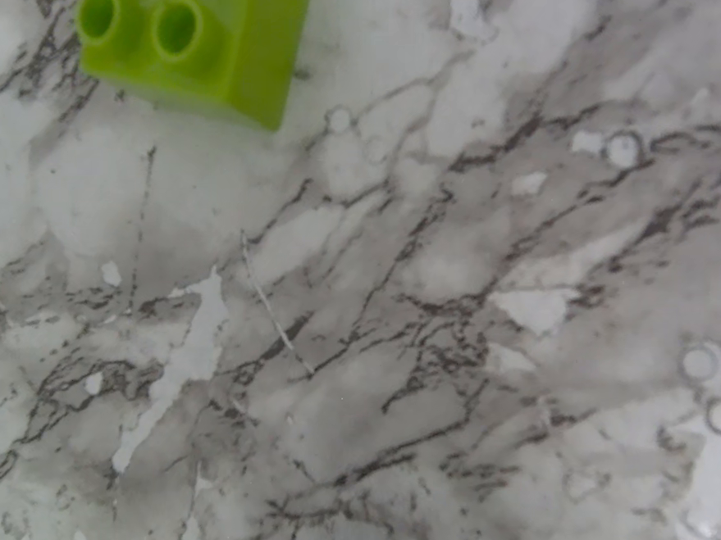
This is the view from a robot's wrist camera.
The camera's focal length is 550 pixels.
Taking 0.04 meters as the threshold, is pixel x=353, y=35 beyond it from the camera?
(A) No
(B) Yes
B

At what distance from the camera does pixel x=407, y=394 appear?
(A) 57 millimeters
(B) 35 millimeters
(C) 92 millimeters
C

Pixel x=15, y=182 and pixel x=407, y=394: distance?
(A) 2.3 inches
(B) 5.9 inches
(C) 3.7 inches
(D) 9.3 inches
C

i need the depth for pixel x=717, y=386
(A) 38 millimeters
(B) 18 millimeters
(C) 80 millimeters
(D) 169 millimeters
C

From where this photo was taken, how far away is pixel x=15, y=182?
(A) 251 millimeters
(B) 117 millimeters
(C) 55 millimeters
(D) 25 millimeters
B

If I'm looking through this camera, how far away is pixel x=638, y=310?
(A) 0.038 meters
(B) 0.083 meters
B

